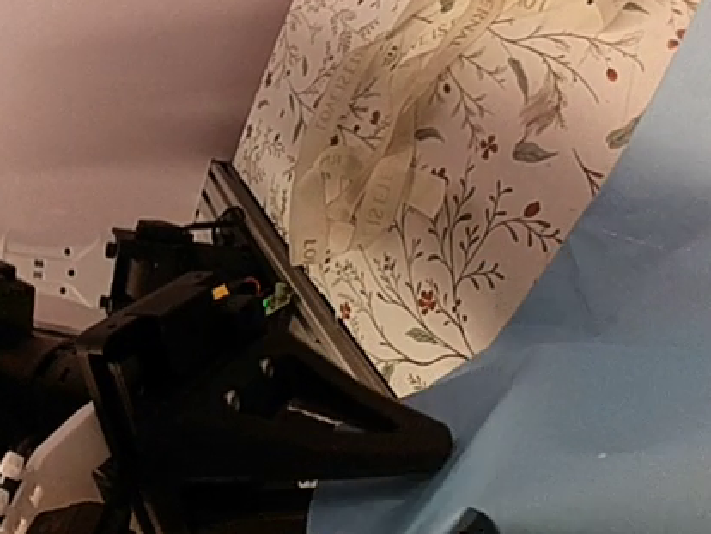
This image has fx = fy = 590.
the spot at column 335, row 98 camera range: 19.4 in
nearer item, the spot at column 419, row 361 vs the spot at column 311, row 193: The spot at column 419, row 361
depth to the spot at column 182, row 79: 26.5 in
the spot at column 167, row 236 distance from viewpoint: 20.1 in
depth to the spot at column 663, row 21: 9.5 in
